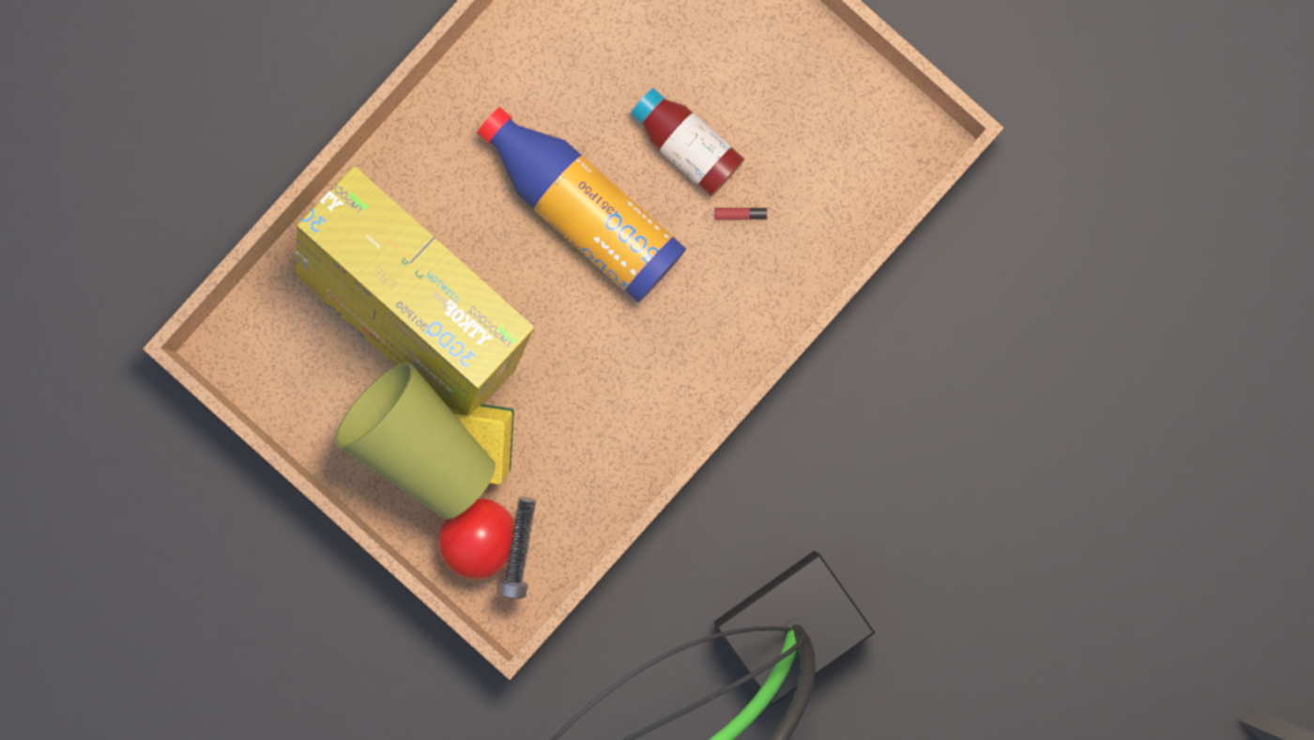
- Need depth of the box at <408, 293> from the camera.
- From the lens, the box at <408, 293> is about 2.12m away.
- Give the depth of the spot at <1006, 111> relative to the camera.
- The depth at the spot at <1006, 111> is 2.31m.
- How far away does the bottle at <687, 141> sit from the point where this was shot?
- Looking through the camera, the bottle at <687, 141> is about 2.26m away.
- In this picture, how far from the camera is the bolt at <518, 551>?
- The range from the camera to the bolt at <518, 551> is 2.23m.
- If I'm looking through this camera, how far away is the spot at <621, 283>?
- The spot at <621, 283> lies at roughly 2.26m from the camera.
